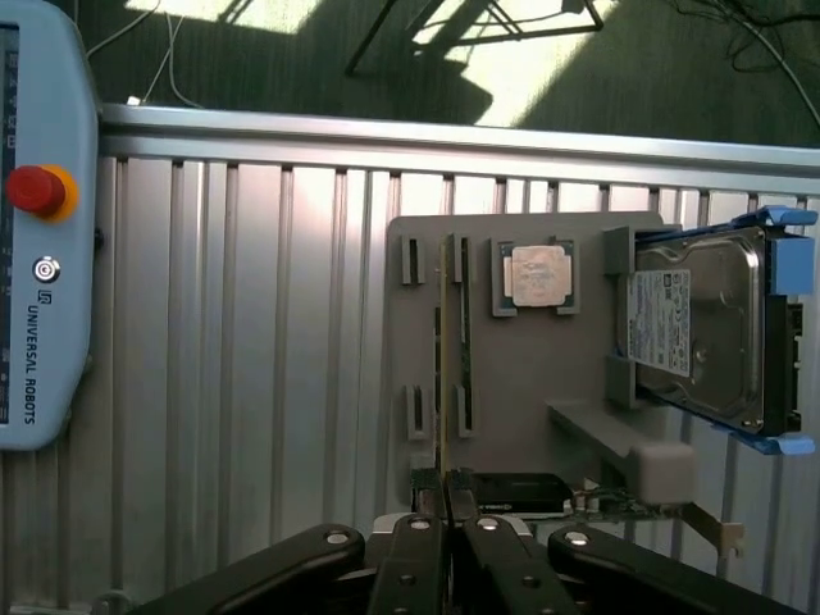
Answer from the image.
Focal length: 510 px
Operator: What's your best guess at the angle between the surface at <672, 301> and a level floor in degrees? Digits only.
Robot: 89
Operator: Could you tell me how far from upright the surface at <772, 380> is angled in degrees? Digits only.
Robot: 82
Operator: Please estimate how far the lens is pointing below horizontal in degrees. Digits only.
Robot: 86
